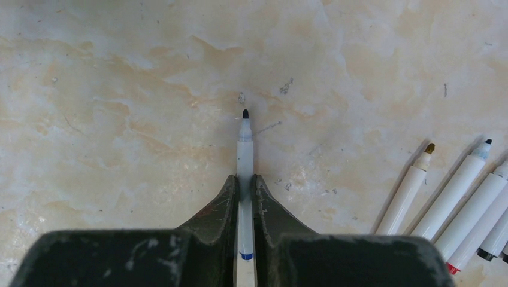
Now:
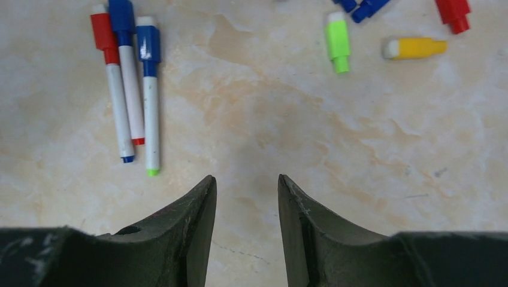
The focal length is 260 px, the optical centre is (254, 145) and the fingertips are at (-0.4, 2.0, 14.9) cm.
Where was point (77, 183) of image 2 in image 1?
out of view
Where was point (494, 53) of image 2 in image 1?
out of view
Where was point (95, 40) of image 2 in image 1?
out of view
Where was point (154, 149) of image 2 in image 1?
out of view
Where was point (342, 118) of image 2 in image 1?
[129, 58]
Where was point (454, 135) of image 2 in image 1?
[287, 29]
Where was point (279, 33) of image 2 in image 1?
out of view
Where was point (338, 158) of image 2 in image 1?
[146, 114]
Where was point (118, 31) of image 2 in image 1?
out of view
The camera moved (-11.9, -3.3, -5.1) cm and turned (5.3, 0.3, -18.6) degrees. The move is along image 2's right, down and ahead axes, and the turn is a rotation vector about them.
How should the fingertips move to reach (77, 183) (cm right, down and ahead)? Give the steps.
Match in image 1: out of view, so can't triangulate
Estimated depth ~ 20.0 cm
Right of the camera ~ -13.8 cm
Down from the camera ~ 3.0 cm
From the fingertips = (right, down, depth) - fingertips = (-13.8, 3.0, 20.0) - (-0.4, 2.0, 14.9) = (-13.4, 1.0, 5.1) cm
Would closing now pinch that exact spot? no
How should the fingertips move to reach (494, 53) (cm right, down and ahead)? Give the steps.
Match in image 1: out of view, so can't triangulate
Estimated depth ~ 19.0 cm
Right of the camera ~ 17.8 cm
Down from the camera ~ -6.8 cm
From the fingertips = (right, down, depth) - fingertips = (17.8, -6.8, 19.0) - (-0.4, 2.0, 14.9) = (18.2, -8.8, 4.1) cm
Would closing now pinch that exact spot? no
